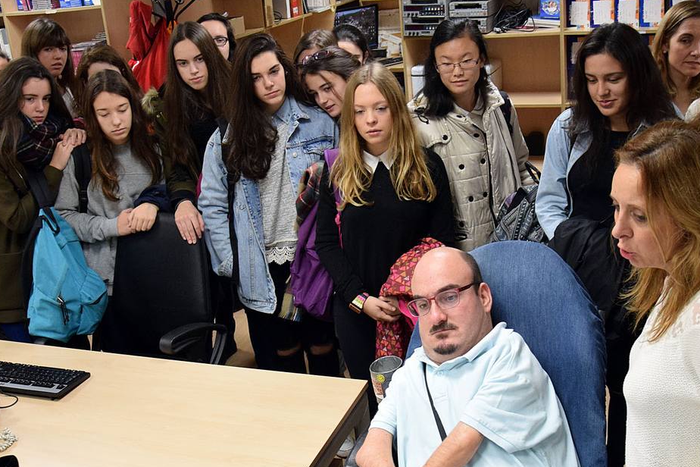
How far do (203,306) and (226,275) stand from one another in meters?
0.23

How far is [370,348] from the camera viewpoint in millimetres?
2668

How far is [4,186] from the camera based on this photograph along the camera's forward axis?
9.45 feet

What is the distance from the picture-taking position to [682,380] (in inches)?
49.9

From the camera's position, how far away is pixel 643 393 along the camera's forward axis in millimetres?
1324

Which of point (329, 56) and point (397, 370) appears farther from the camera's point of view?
point (329, 56)

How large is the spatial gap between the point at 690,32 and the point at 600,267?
1258 millimetres

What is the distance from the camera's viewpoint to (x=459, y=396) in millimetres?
1799

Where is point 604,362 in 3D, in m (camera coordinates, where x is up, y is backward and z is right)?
(-0.29, -1.77, 0.57)

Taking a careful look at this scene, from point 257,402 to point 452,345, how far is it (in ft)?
2.05

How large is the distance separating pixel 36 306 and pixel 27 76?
86cm

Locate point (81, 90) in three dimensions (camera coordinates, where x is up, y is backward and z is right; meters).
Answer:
(0.64, -3.56, -1.21)

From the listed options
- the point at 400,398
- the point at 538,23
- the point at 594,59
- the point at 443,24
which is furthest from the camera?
the point at 538,23

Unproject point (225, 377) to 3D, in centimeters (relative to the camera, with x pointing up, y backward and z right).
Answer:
(-43, -232, -37)

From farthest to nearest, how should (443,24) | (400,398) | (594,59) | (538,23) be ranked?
(538,23) > (443,24) > (594,59) > (400,398)

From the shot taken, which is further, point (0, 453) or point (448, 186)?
point (448, 186)

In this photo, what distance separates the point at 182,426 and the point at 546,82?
13.0 feet

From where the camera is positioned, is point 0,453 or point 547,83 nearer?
point 0,453

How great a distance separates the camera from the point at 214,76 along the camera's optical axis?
307cm

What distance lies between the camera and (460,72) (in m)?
2.68

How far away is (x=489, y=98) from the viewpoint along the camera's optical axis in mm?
2781

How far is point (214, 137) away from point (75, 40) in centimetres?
310

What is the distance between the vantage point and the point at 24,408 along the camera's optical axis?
224 cm
